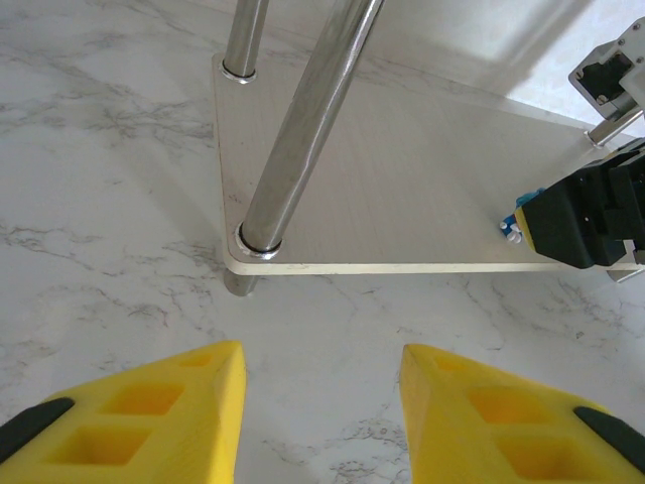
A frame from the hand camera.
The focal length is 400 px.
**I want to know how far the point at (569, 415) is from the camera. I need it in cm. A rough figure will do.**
Estimated at 6 cm.

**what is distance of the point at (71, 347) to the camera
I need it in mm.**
235 mm, roughly.

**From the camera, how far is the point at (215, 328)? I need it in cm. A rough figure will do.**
27 cm or so.

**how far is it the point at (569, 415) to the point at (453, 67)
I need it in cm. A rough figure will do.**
Around 60 cm.

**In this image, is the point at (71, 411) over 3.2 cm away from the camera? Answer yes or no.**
Yes.

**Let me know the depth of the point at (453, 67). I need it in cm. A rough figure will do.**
Roughly 57 cm from the viewpoint.

